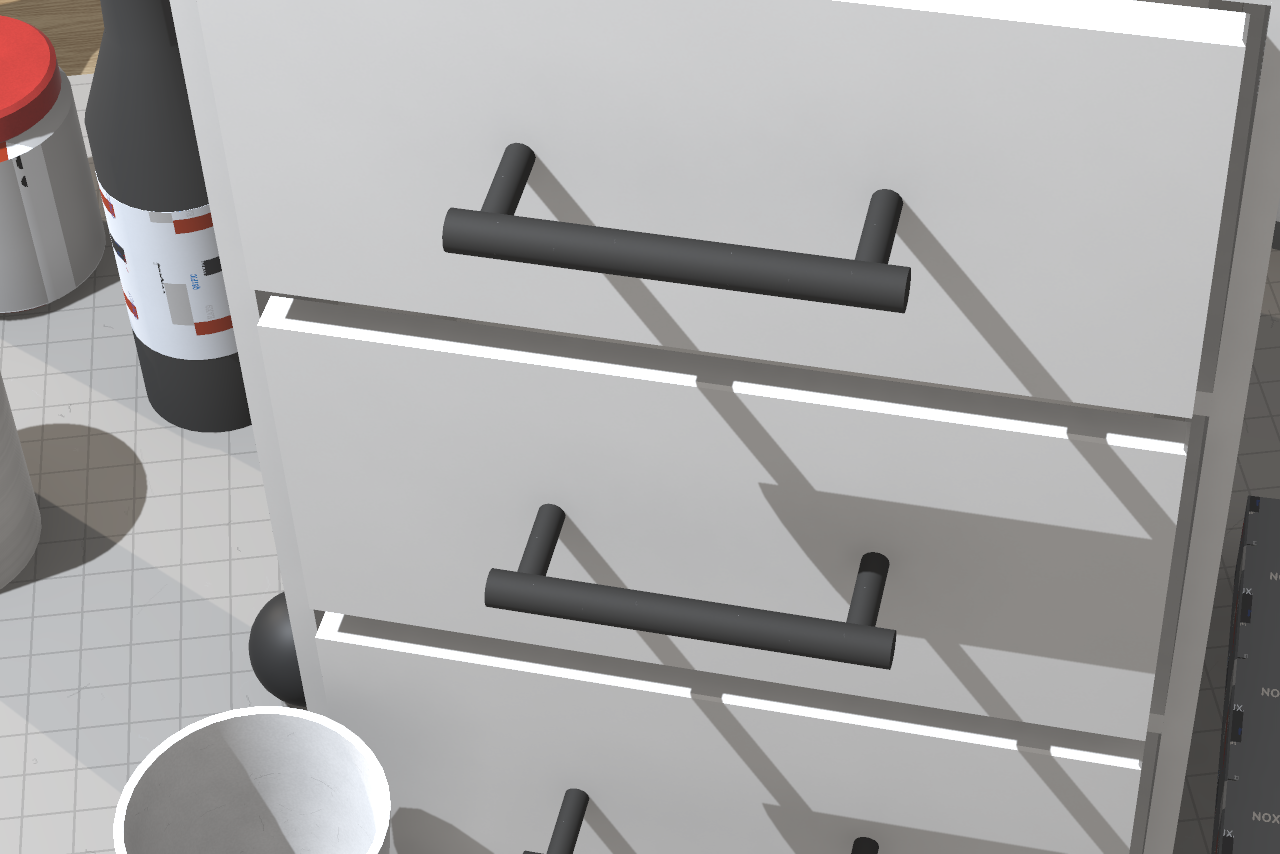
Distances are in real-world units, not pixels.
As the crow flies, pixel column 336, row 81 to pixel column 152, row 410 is 44.2 centimetres.
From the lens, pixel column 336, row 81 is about 71.1 centimetres away.
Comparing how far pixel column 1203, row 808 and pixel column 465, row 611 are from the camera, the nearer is pixel column 465, row 611.
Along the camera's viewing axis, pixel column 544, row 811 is 91.6 centimetres out.
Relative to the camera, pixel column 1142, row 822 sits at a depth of 96.6 centimetres.
